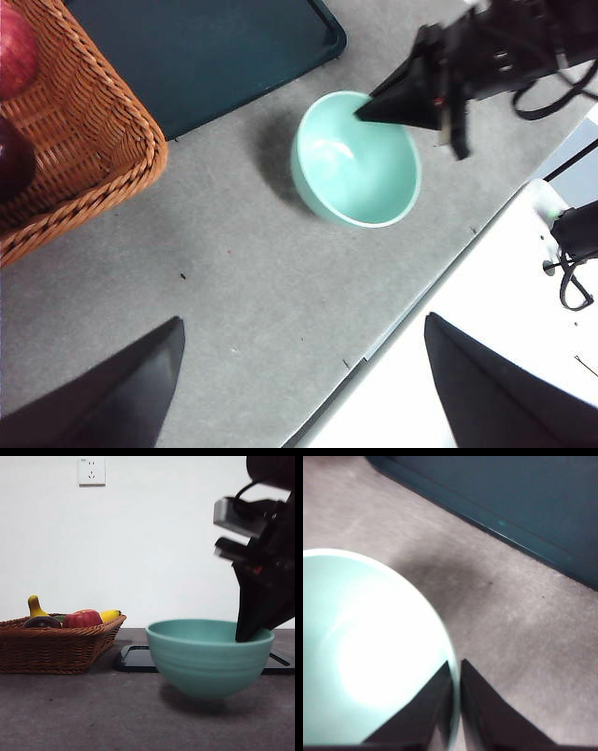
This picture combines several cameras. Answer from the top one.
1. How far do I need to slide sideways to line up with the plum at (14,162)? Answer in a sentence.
The side-to-side move that centers the gripper on the plum at (14,162) is 18 centimeters to the left.
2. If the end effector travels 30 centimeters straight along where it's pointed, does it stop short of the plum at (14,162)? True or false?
false
